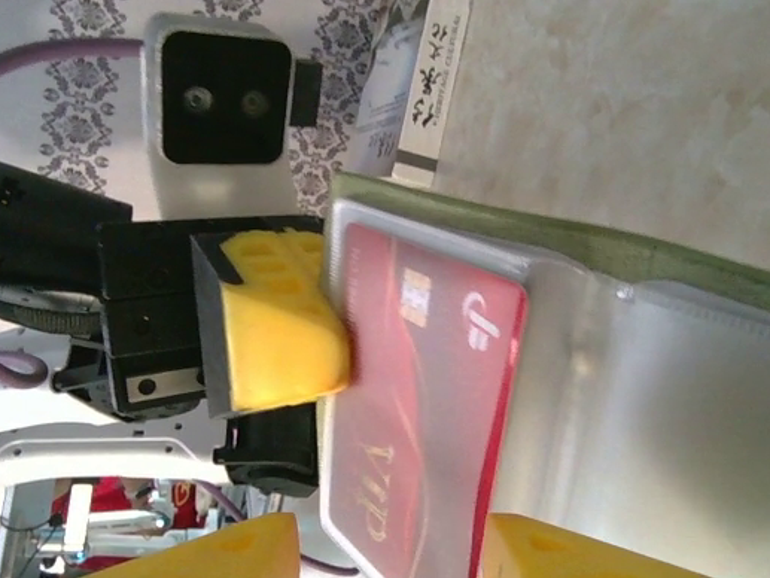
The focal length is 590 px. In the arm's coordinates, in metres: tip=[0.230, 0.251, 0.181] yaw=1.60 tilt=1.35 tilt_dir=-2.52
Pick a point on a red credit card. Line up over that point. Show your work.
Red credit card: at (419, 422)
Going straight down, the gripper lands: right of the picture
Gap right in the picture ≈ -0.021 m
Gap up in the picture ≈ 0.029 m
Picture right, in the arm's axes = (cos(yaw), sin(yaw)) = (cos(1.60), sin(1.60)) = (-0.029, 1.000)
Picture up, in the arm's axes = (-sin(yaw), cos(yaw)) = (-1.000, -0.029)
Move = gap right × picture right + gap up × picture up = -0.021 × (-0.029, 1.000) + 0.029 × (-1.000, -0.029) = (-0.028, -0.022) m
Goal = tip + move = (0.230, 0.251) + (-0.028, -0.022) = (0.202, 0.229) m
Distance to move = √((-0.028)² + (-0.022)²) = 0.036 m
Lined up to begin with (within 0.02 m)? 0.036 ≥ 0.02, so no
